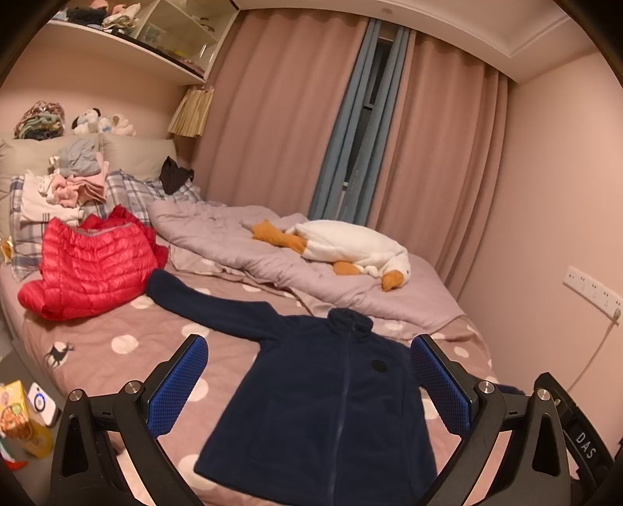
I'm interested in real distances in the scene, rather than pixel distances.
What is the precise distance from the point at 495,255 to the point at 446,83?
123.3 centimetres

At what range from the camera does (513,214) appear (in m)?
1.054

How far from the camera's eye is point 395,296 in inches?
34.99

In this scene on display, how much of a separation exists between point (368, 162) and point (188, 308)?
1.314 metres

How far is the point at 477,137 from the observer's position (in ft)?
3.861

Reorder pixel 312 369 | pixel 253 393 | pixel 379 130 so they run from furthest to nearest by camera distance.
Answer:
1. pixel 379 130
2. pixel 312 369
3. pixel 253 393

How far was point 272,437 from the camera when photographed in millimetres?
308

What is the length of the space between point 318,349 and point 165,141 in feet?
5.571

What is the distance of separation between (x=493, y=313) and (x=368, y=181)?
113.0cm

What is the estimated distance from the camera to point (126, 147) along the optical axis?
92.8 centimetres

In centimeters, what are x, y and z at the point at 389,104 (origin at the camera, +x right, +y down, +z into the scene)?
(50.9, -104.7, 122.5)

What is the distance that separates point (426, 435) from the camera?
1.137 feet

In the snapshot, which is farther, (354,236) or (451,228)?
(451,228)

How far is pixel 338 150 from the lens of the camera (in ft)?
4.544

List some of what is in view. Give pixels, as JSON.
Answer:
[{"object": "red jacket", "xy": [91, 267]}]

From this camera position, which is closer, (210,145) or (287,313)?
(287,313)

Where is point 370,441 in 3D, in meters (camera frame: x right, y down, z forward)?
(0.105, 0.308, 0.330)

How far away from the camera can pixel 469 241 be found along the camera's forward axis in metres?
1.391
